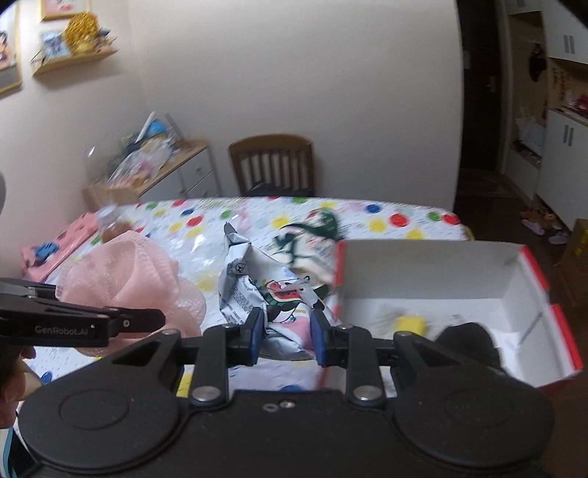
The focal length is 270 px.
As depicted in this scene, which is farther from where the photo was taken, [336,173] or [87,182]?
[336,173]

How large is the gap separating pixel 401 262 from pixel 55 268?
2.980ft

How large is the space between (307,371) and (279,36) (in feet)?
4.129

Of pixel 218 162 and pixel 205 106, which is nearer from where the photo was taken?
pixel 205 106

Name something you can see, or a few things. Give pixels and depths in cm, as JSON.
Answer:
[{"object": "pink cloth", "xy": [55, 250], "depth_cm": 69.2}, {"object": "wooden chair", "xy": [273, 165], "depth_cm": 132.8}, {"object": "green-patterned pouch", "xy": [312, 235], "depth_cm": 46.9}, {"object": "crumpled foil snack bag", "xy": [265, 290], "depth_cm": 15.9}]

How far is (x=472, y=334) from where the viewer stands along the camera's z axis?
0.281 meters

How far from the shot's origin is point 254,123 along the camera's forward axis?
4.035 feet

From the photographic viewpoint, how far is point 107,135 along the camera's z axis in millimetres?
1013

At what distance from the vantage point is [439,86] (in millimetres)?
916

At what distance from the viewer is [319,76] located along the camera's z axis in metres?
1.030

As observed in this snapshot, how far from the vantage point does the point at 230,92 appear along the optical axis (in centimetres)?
115.0

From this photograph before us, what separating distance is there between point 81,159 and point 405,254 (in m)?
1.258

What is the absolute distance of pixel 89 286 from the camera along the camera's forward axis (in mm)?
152

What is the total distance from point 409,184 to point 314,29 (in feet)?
2.836

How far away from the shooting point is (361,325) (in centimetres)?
36.5

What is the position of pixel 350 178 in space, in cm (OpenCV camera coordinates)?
(30.6, -35.8, 130.2)

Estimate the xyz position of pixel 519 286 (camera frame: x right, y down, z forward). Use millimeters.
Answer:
(331, 51, 286)

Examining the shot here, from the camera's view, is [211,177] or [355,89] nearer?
[355,89]
